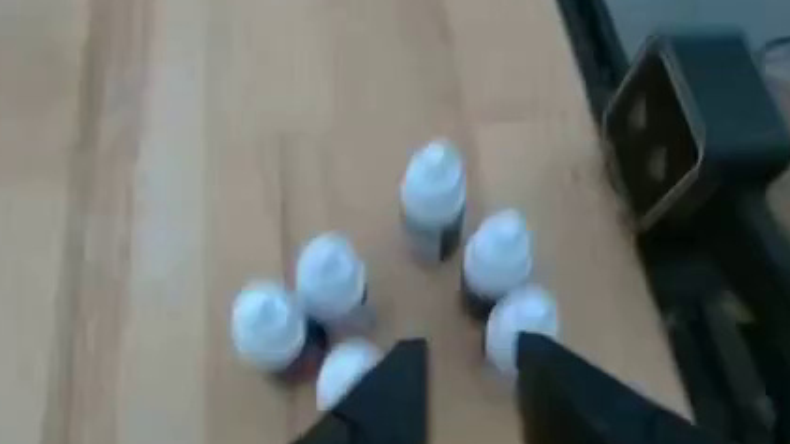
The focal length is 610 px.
Suppose the robot is aiming for the white cap near (x=266, y=315) but is positioned above the bottle near (x=433, y=192) by mistake. To fix this, should it move right or left? Left.
Would you need to add to the white cap near (x=266, y=315)'s x-coordinate to reach the centre's x? Yes.
Sliding a ruler held flat across the picture from its bottom edge upward, which of the bottle near (x=433, y=192) or the white cap near (x=266, y=315) does the ruler reach first? The white cap.
